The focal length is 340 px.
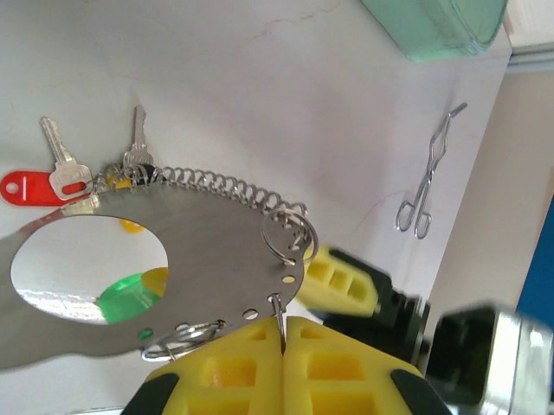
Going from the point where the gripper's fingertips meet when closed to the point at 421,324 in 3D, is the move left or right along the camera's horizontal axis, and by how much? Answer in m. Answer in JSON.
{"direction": "right", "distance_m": 0.079}

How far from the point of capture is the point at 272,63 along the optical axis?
31.5cm

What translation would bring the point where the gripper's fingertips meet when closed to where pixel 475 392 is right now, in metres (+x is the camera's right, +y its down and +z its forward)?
(0.072, 0.035, 0.032)

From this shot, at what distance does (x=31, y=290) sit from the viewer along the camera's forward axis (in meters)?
0.225

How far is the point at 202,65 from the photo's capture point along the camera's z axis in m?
0.271

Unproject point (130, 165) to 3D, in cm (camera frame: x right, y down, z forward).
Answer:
(-10.8, -3.1, 24.9)

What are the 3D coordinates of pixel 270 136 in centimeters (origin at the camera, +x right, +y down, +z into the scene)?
(-0.7, -6.9, 33.0)

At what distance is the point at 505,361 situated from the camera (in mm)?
126

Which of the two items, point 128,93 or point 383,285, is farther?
point 128,93

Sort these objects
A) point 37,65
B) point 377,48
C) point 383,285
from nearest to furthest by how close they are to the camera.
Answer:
point 383,285, point 37,65, point 377,48

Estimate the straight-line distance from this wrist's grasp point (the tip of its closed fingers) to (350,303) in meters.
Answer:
0.090

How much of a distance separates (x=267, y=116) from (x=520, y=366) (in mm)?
266

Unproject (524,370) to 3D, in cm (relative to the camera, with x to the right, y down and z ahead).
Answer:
(9.0, 6.0, 12.3)

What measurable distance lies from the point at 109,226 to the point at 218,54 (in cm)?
16.1

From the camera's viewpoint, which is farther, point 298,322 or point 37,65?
point 37,65

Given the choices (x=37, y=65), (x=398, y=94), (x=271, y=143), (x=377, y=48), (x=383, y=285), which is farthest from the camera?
(x=398, y=94)

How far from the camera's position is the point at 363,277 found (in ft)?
0.586

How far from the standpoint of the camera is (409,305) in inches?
7.60

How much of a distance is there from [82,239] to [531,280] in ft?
2.389

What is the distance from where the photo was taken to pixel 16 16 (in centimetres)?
19.4

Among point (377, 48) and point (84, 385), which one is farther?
point (377, 48)

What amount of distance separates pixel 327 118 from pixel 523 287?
535 mm

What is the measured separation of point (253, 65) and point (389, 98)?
0.736 feet

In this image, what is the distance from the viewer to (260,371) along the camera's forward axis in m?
0.065

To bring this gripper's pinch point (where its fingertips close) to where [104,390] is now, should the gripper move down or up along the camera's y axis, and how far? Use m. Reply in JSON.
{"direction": "down", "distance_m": 0.113}

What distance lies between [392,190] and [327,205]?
143mm

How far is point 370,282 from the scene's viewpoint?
0.179 meters
